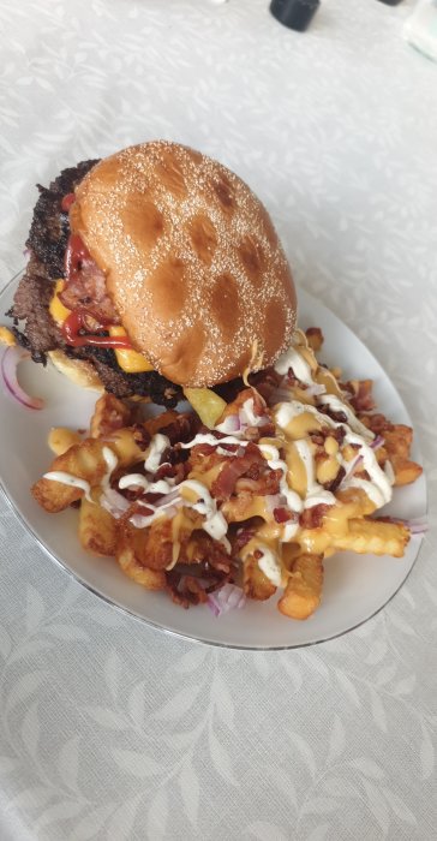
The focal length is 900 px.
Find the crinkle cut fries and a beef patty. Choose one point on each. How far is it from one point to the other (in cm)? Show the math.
Crinkle cut fries: pixel (238, 483), depth ≈ 41.5 cm
Beef patty: pixel (43, 290), depth ≈ 44.1 cm
Gap in the image plane ≈ 13.2 cm
Depth gap = 44.1 - 41.5 = 2.6 cm
Distance = √(gap in the image plane² + depth gap²) = √(13.2² + 2.6²) = 13.5 cm
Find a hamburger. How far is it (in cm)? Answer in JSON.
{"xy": [154, 275], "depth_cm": 41.0}
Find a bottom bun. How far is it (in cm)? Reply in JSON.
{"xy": [77, 370], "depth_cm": 45.3}
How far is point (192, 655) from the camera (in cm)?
39.9
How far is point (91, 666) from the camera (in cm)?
37.5
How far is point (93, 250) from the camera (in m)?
0.416
